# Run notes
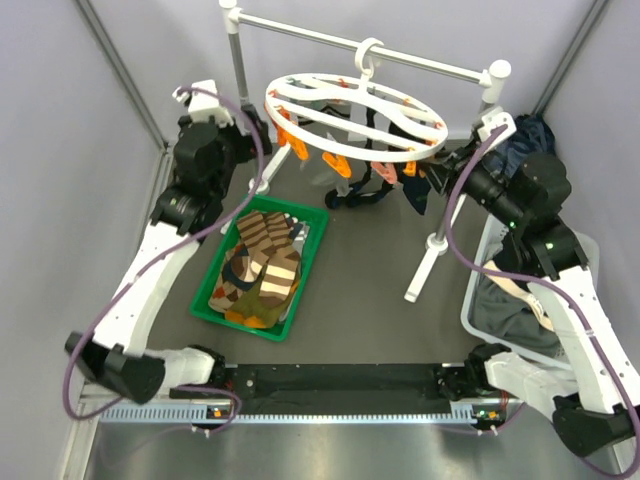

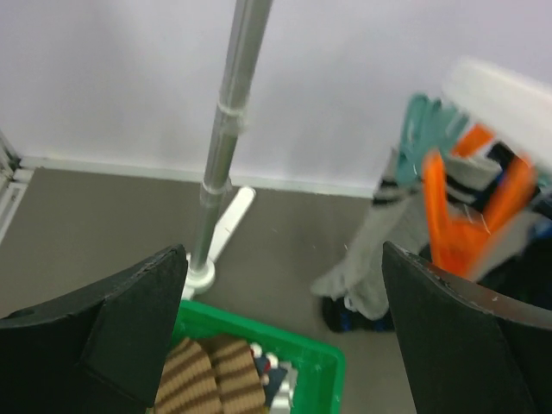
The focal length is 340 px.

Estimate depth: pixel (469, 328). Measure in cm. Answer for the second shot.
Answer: 8 centimeters.
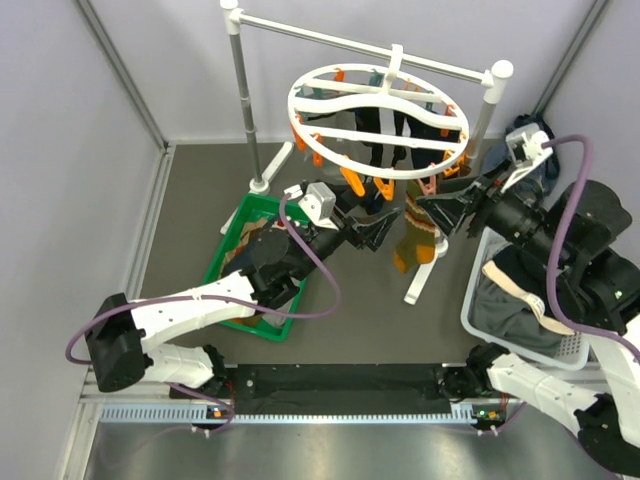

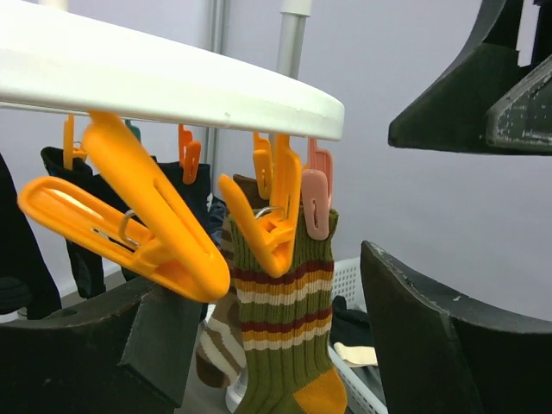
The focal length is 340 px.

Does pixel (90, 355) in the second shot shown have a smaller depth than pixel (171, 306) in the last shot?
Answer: Yep.
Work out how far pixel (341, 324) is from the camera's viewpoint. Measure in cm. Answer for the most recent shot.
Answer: 56 centimeters.
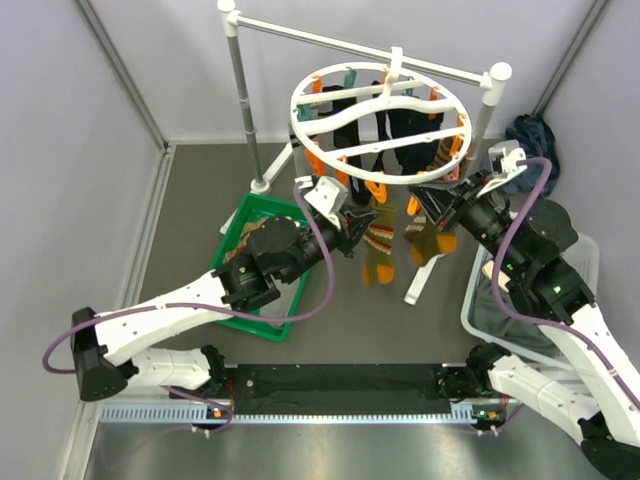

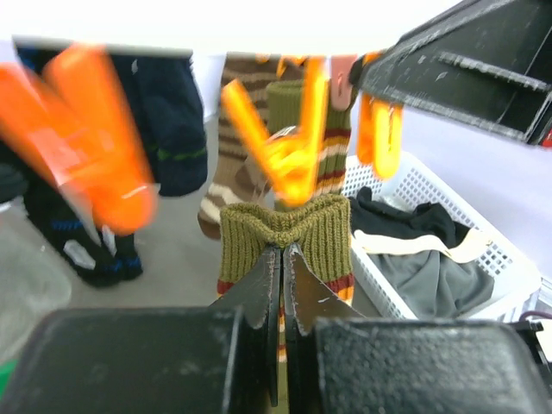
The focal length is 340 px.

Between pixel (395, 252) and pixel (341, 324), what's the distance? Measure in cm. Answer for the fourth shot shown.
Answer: 21 centimeters.
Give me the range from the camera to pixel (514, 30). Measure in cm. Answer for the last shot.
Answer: 14 centimeters.
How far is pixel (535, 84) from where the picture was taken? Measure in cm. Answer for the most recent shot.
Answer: 14 centimeters.
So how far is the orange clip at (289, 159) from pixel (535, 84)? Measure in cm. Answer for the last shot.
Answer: 12 centimeters.
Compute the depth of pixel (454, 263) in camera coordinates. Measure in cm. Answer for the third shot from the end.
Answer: 62 centimeters.
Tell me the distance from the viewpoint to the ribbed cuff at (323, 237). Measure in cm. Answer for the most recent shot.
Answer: 15 centimeters.
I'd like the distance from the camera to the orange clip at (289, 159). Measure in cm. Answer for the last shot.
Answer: 12 centimeters.
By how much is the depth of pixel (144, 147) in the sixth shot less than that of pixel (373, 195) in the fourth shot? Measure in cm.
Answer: 28 centimeters.
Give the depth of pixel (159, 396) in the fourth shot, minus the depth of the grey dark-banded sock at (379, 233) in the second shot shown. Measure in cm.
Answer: -23 centimeters.
